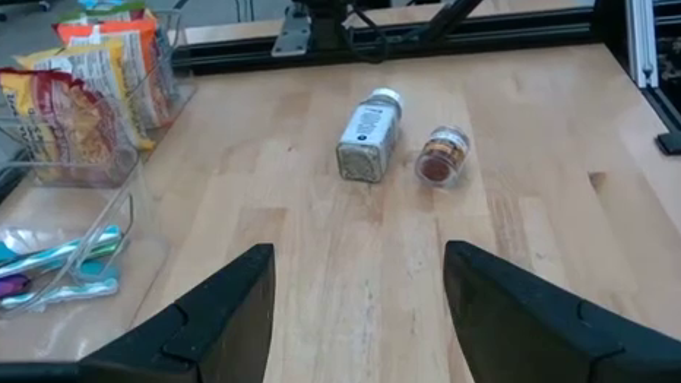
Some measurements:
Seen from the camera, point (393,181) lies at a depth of 47.4 cm.
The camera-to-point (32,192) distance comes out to 53.1 cm.
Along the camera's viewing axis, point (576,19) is 63.7 cm out.
